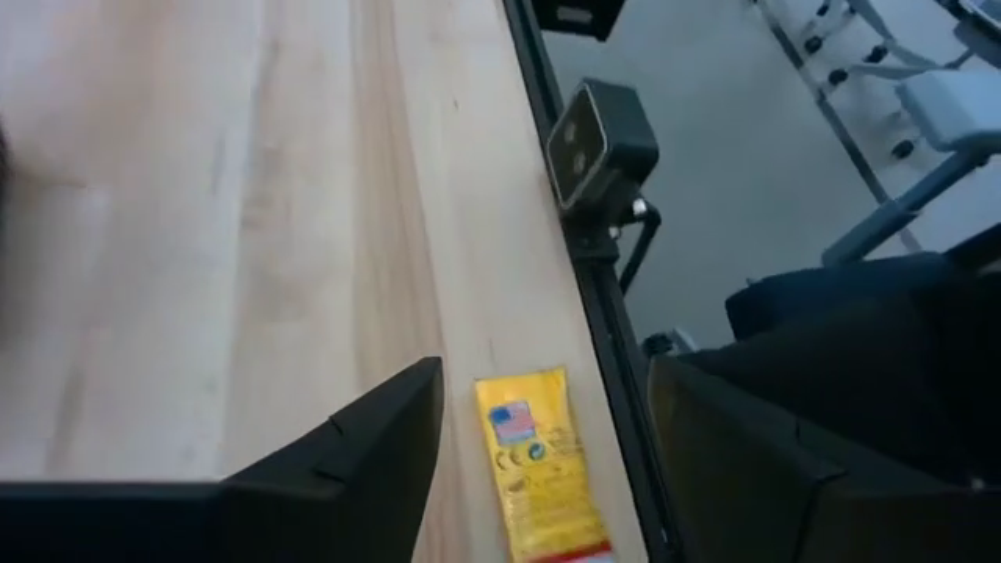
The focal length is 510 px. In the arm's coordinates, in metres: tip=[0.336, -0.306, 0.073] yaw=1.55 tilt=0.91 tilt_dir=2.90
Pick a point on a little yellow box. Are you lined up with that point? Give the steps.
Little yellow box: pixel (538, 465)
Where the gripper would land if lowered straight down: (467, 456)
Offset right in the image ≈ 0.020 m
Offset up in the image ≈ -0.006 m
Image right, in the arm's axes = (cos(yaw), sin(yaw)) = (cos(1.55), sin(1.55)) = (0.021, 1.000)
Image up, in the arm's axes = (-sin(yaw), cos(yaw)) = (-1.000, 0.021)
Move = offset right × image right + offset up × image up = 0.020 × (0.021, 1.000) + (-0.006) × (-1.000, 0.021) = (0.006, 0.020) m
Goal = tip + move = (0.336, -0.306) + (0.006, 0.020) = (0.342, -0.286) m
Distance to move = √(0.006² + 0.020²) = 0.021 m
Lined up (within 0.02 m)? 0.021 ≥ 0.02, so no
